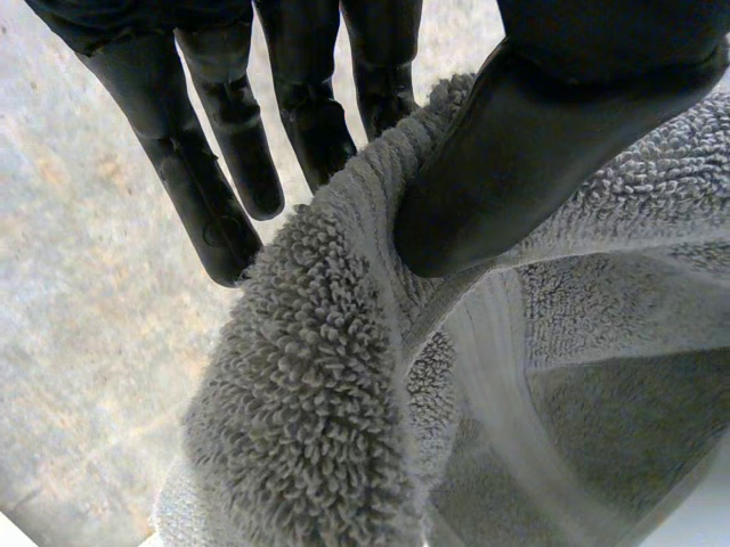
Query: Tell me how far it is between the surface at (49, 381) and the surface at (124, 447). Answer in m.
Result: 0.121
Query: Is the surface at (19, 359) less than 0.8 m from the camera? Answer yes or no.
Result: Yes.
Query: How much distance separates the camera from the surface at (49, 381) in m?
Result: 0.525
Query: From this vantage point, how far off is the surface at (124, 447) in m?
Result: 0.562
Query: Estimate the distance that separates the surface at (216, 291) and the surface at (153, 282). Answer in m.
Result: 0.076
